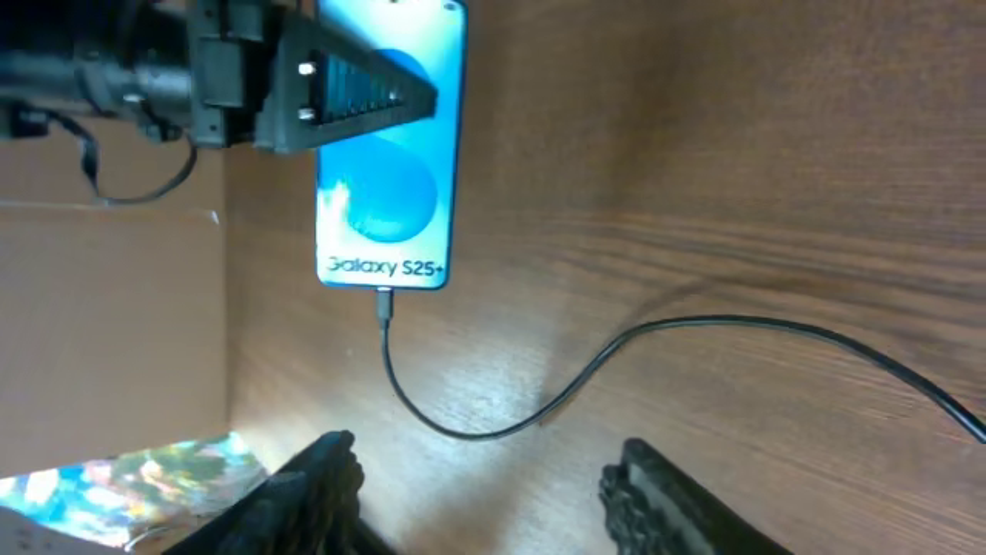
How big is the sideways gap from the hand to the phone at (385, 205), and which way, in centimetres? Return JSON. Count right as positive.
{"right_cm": -5.2}

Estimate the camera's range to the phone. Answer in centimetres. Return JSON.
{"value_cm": 24.8}

